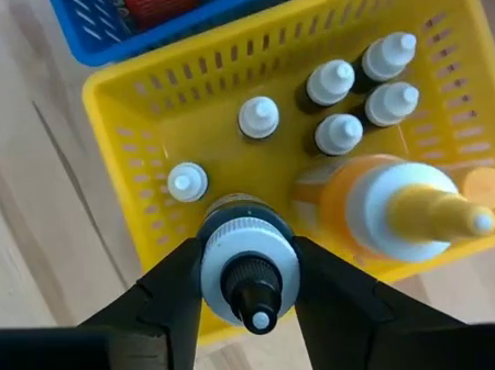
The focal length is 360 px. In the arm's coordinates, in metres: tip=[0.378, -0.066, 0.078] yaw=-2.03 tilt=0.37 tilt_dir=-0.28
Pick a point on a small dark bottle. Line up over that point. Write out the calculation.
Small dark bottle: pixel (248, 269)
Where the gripper would land: (253, 256)
Gap right in the picture ≈ -0.002 m
Gap up in the picture ≈ 0.001 m
Picture right, in the arm's axes = (cos(yaw), sin(yaw)) = (cos(-2.03), sin(-2.03)) = (-0.443, -0.896)
Picture up, in the arm's axes = (-sin(yaw), cos(yaw)) = (0.896, -0.443)
Move = gap right × picture right + gap up × picture up = -0.002 × (-0.443, -0.896) + 0.001 × (0.896, -0.443) = (0.002, 0.001) m
Goal = tip + move = (0.378, -0.066) + (0.002, 0.001) = (0.380, -0.065) m
Distance to move = √(0.002² + 0.001²) = 0.002 m
Already lined up (within 0.02 m)? 0.002 < 0.02, so yes
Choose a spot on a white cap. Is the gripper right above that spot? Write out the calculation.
White cap: pixel (212, 261)
Where the gripper would land: (253, 256)
Gap right in the picture ≈ -0.011 m
Gap up in the picture ≈ 0.002 m
Picture right, in the arm's axes = (cos(yaw), sin(yaw)) = (cos(-2.03), sin(-2.03)) = (-0.443, -0.896)
Picture up, in the arm's axes = (-sin(yaw), cos(yaw)) = (0.896, -0.443)
Move = gap right × picture right + gap up × picture up = -0.011 × (-0.443, -0.896) + 0.002 × (0.896, -0.443) = (0.007, 0.009) m
Goal = tip + move = (0.378, -0.066) + (0.007, 0.009) = (0.385, -0.057) m
Distance to move = √(0.007² + 0.009²) = 0.011 m
Lined up (within 0.02 m)? 0.011 < 0.02, so yes
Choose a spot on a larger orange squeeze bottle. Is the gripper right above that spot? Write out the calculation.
Larger orange squeeze bottle: pixel (397, 209)
Where the gripper would land: (253, 256)
Gap right in the picture ≈ 0.036 m
Gap up in the picture ≈ 0.015 m
Picture right, in the arm's axes = (cos(yaw), sin(yaw)) = (cos(-2.03), sin(-2.03)) = (-0.443, -0.896)
Picture up, in the arm's axes = (-sin(yaw), cos(yaw)) = (0.896, -0.443)
Move = gap right × picture right + gap up × picture up = 0.036 × (-0.443, -0.896) + 0.015 × (0.896, -0.443) = (-0.003, -0.039) m
Goal = tip + move = (0.378, -0.066) + (-0.003, -0.039) = (0.375, -0.105) m
Distance to move = √((-0.003)² + (-0.039)²) = 0.039 m
Lined up (within 0.02 m)? 0.039 ≥ 0.02, so no
